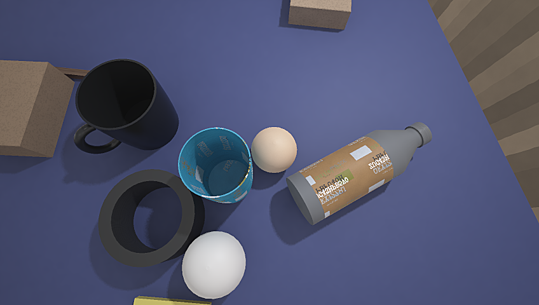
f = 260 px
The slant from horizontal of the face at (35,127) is 90 degrees.
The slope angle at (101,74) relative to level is 90 degrees.
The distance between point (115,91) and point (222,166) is 16.3cm.
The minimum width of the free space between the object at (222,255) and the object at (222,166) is 3.1cm.
